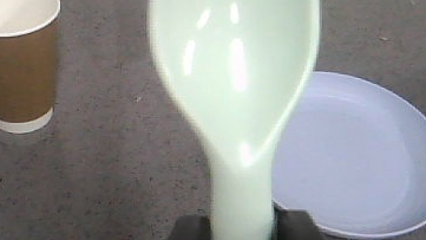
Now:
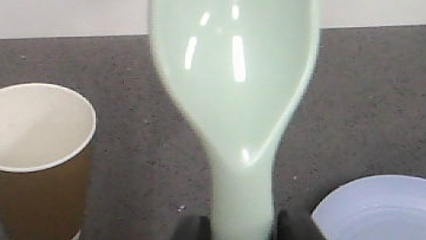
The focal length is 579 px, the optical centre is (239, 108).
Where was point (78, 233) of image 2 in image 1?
[50, 112]
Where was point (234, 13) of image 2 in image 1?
moved
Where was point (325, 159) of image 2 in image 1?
hidden
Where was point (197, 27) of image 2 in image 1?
moved
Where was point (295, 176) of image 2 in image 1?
hidden
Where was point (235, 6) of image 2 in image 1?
moved
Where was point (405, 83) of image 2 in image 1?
[340, 10]
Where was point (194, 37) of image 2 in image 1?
moved
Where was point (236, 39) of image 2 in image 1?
moved
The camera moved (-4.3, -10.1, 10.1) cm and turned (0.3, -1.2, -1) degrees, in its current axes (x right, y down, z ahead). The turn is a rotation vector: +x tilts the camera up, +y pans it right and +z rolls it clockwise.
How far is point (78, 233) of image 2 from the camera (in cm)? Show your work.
Same point in image 1: (50, 112)
Lens distortion: small
With the camera's turn undone = (50, 112) rotated by (-0.3, 1.2, 1) degrees = (63, 112)
Parallax in y = 112 - 233 = -121 px
Pixels from centre = 112 - 108 = 4 px
Depth = (focal length * move down - pixels from centre * move ahead) / parallax = (579 * (-10.1) - 4 * 10.1) / (-121) = (-5847.9 - 40.4) / (-121) = -5888.3 / (-121) = 48.7 cm
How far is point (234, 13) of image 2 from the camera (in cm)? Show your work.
Same point in image 1: it moved, so can't triangulate
Estimated depth ~ 12.9 cm
